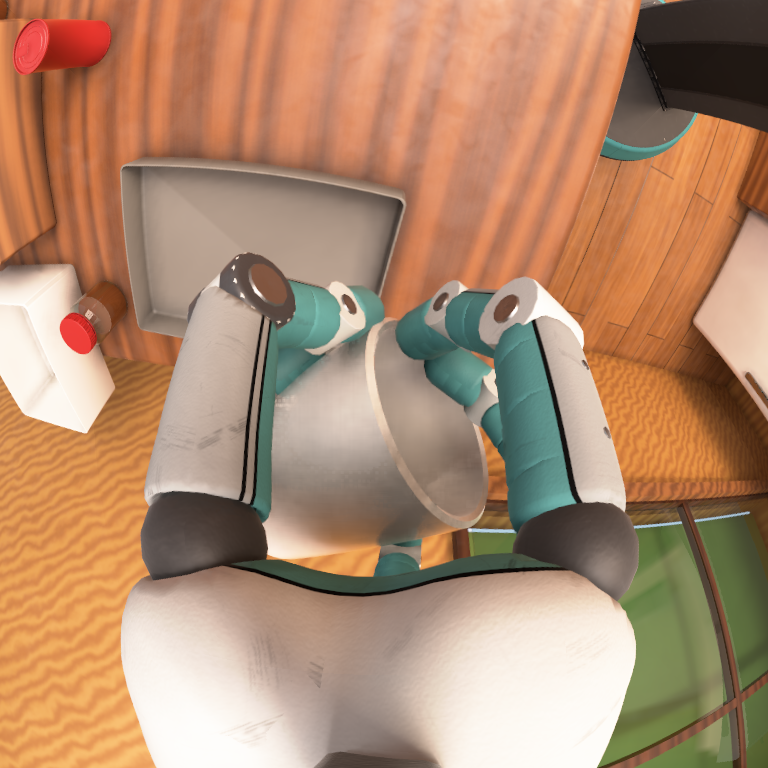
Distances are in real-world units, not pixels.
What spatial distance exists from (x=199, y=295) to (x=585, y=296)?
5.156ft

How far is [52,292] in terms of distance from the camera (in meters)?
0.412

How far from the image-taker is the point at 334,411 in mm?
105

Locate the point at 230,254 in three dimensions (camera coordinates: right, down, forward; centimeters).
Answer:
(-21.1, -17.8, 45.8)

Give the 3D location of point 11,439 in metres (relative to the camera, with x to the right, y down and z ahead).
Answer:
(-1.118, 0.167, 0.700)

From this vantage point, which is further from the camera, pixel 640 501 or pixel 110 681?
pixel 640 501

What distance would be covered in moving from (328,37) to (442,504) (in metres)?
0.451

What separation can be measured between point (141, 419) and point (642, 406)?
1808mm

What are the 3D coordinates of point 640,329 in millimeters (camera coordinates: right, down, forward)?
(1188, -252, 1420)

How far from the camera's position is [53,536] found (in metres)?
0.573

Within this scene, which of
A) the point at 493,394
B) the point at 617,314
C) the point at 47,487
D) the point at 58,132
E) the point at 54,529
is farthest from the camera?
the point at 617,314

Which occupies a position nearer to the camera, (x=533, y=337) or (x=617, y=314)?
(x=533, y=337)

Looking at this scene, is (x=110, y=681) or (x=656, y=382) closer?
(x=110, y=681)

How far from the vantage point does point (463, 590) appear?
0.033 metres

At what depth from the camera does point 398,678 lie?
27 millimetres

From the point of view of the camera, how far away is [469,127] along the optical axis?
34.3 centimetres

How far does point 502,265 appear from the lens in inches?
18.22

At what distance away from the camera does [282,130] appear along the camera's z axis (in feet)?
1.148

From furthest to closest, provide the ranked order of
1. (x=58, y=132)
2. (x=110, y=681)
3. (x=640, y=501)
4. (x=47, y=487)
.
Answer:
(x=640, y=501)
(x=47, y=487)
(x=110, y=681)
(x=58, y=132)

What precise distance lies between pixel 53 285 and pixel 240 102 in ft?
1.343

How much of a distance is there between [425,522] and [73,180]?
2.106 feet

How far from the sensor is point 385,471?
3.81 inches

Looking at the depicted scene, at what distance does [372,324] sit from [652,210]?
153.0 cm
